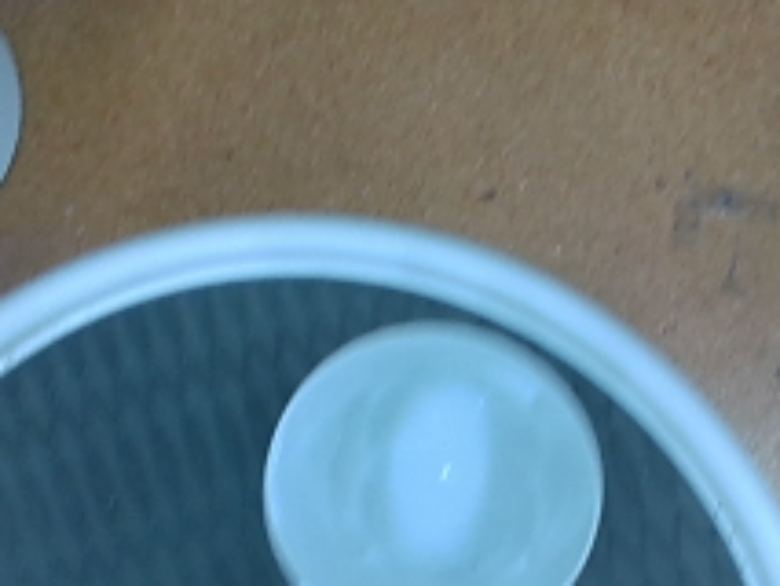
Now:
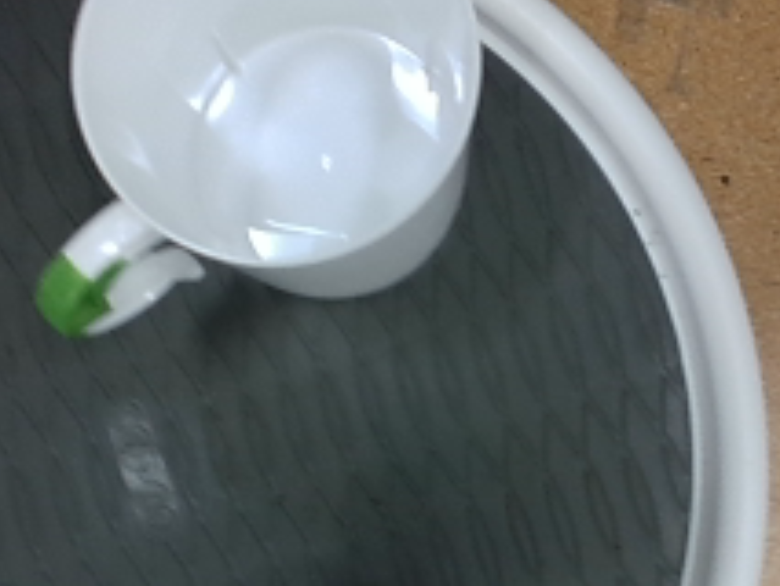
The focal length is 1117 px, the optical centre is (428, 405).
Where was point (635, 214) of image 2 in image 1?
[718, 509]
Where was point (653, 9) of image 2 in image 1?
[707, 217]
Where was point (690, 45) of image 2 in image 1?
[744, 249]
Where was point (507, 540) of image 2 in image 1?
out of view
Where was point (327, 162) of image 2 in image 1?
[453, 474]
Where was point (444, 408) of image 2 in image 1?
out of view
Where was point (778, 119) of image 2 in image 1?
out of view
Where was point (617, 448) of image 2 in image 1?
out of view
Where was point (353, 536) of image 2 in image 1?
out of view
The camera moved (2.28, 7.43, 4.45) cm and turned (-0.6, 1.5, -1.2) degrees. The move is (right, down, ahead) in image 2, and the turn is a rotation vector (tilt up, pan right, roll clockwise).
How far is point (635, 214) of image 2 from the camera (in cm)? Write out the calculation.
Match in image 1: (718, 509)
Lens distortion: small
With the camera's turn undone = (718, 509) rotated by (0.6, -1.5, 1.2) degrees = (685, 502)
Parallax in y = 502 − 214 = 288 px
Pixels from centre = 502 − 405 = 97 px
Depth = (focal length × move down − pixels from centre × move ahead) / parallax = (1117 × 7.43 − 97 × 4.45) / 288 = (8299.31 − 431.65) / 288 = 7867.66 / 288 = 27.3 cm
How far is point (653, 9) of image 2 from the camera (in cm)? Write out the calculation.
Match in image 1: (707, 217)
Lens distortion: small
With the camera's turn undone = (707, 217) rotated by (0.6, -1.5, 1.2) degrees = (681, 212)
Parallax in y = 212 − 9 = 203 px
Pixels from centre = 212 − 405 = -193 px
Depth = (focal length × move down − pixels from centre × move ahead) / parallax = (1117 × 7.43 − (-193) × 4.45) / 203 = (8299.31 − (-858.85)) / 203 = 9158.16 / 203 = 45.1 cm
